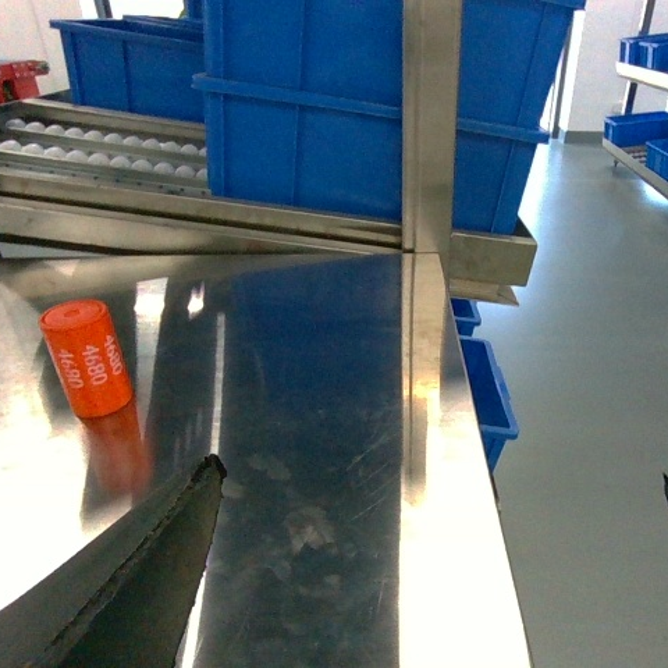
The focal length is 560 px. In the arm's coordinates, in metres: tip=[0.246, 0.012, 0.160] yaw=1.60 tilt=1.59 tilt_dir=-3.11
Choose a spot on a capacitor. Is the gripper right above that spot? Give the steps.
Capacitor: at (88, 361)
Spot straight below the gripper: below the image
Error right in the image ≈ -0.243 m
Error up in the image ≈ 0.280 m
Image right, in the arm's axes = (cos(yaw), sin(yaw)) = (cos(1.60), sin(1.60)) = (-0.029, 1.000)
Image up, in the arm's axes = (-sin(yaw), cos(yaw)) = (-1.000, -0.029)
Move = error right × image right + error up × image up = -0.243 × (-0.029, 1.000) + 0.280 × (-1.000, -0.029) = (-0.273, -0.251) m
New position = tip + move = (0.246, 0.012) + (-0.273, -0.251) = (-0.027, -0.239) m
Length of the move = √((-0.273)² + (-0.251)²) = 0.371 m
Lined up (within 0.02 m)? 0.371 ≥ 0.02, so no
